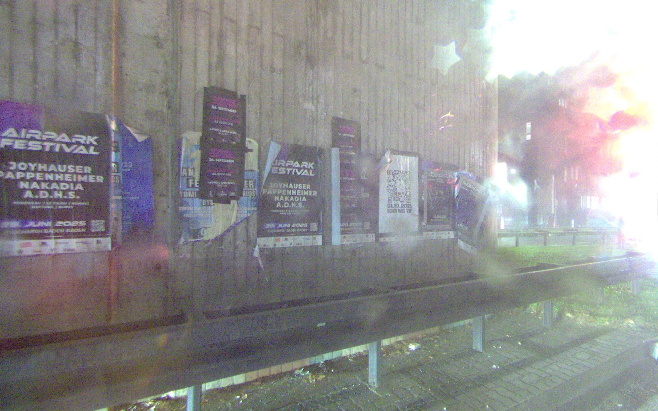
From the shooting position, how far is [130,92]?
2265 mm

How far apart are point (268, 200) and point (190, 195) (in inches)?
23.2

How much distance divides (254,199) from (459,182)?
2.39m

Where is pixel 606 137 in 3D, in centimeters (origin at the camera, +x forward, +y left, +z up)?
(5331, -4351, 1063)

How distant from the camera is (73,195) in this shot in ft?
6.74

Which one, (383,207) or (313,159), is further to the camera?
(383,207)

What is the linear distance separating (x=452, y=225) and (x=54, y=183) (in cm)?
363

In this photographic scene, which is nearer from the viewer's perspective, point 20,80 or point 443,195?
point 20,80

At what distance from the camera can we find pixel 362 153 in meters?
3.23

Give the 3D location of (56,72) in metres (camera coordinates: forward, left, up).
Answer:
(2.01, 1.64, 0.78)

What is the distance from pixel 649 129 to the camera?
6249 centimetres

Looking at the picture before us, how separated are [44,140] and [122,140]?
0.40m

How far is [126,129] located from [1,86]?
0.62 metres

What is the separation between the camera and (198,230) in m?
2.46

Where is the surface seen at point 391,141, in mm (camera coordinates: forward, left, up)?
(3470, -618, 660)

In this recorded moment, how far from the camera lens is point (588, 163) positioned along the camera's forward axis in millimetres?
49919

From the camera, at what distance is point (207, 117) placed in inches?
97.2

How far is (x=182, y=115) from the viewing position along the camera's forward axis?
239 cm

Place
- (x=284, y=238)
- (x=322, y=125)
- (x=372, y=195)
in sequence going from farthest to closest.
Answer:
(x=372, y=195) → (x=322, y=125) → (x=284, y=238)

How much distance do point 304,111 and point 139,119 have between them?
1.26 metres

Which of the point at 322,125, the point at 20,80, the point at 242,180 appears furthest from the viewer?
the point at 322,125

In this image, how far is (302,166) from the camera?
293 cm

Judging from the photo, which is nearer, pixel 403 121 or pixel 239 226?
pixel 239 226
